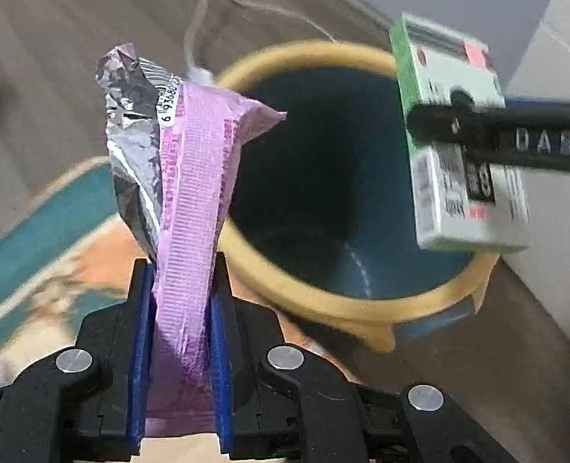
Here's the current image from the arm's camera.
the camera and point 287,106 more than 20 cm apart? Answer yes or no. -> yes
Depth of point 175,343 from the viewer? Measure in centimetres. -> 9.9 cm
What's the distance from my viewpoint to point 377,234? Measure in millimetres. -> 542 mm
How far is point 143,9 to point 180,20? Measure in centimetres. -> 8.9 cm
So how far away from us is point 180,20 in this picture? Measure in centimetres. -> 78.7 cm
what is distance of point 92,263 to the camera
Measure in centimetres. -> 29.3 cm
